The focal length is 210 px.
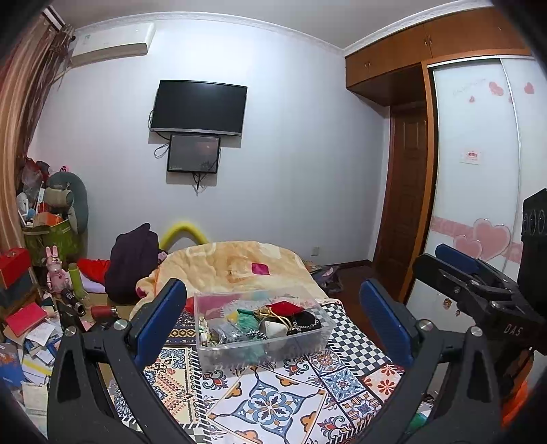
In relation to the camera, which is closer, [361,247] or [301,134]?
[301,134]

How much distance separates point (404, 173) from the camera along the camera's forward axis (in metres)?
1.955

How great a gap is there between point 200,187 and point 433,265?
167.0 centimetres

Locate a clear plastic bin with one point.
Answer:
(307, 345)

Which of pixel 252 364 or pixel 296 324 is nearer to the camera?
pixel 252 364

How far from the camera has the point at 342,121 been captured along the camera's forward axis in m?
1.925

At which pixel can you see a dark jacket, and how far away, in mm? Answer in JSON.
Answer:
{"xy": [131, 260], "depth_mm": 786}

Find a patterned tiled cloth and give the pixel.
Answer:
(273, 403)

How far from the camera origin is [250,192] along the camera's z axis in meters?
1.756

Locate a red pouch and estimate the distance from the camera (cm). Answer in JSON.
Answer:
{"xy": [285, 308], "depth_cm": 38.1}

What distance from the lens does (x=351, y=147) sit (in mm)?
2032

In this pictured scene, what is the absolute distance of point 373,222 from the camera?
2.394 metres

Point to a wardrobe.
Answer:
[478,205]

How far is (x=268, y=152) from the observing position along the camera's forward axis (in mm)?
1728

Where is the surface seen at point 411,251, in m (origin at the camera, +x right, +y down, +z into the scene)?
(1.459, 0.327, 1.871)

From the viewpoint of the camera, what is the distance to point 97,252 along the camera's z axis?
1333 mm

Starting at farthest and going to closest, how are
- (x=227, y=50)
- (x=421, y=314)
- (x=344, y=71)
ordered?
(x=344, y=71), (x=227, y=50), (x=421, y=314)

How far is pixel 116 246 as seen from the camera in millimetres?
861

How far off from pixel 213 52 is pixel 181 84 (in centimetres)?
44.7

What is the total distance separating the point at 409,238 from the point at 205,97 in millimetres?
2352

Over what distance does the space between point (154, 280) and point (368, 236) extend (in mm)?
2363

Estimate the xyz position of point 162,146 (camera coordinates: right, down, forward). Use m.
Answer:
(-0.870, -0.582, 1.404)

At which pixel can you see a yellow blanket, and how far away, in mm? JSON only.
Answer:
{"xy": [232, 263], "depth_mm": 942}
